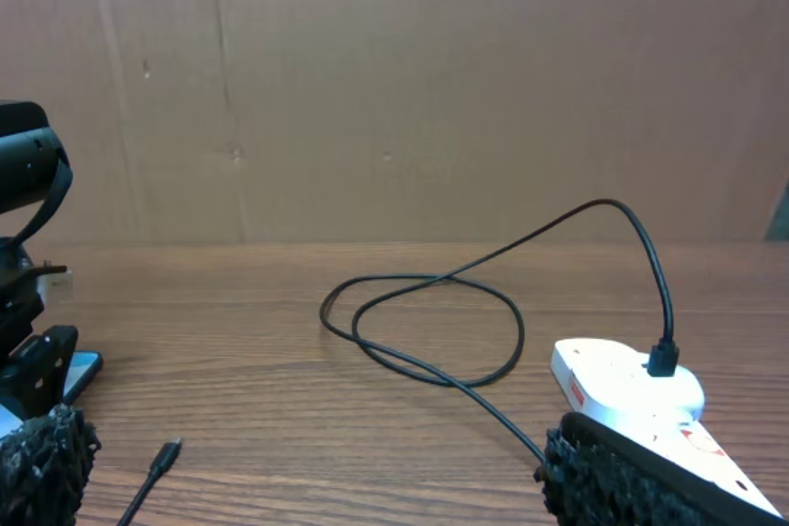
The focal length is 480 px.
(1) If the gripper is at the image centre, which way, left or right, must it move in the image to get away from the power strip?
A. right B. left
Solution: B.
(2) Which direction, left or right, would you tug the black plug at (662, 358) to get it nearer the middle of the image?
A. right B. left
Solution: B.
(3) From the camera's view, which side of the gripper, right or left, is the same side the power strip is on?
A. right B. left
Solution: A.
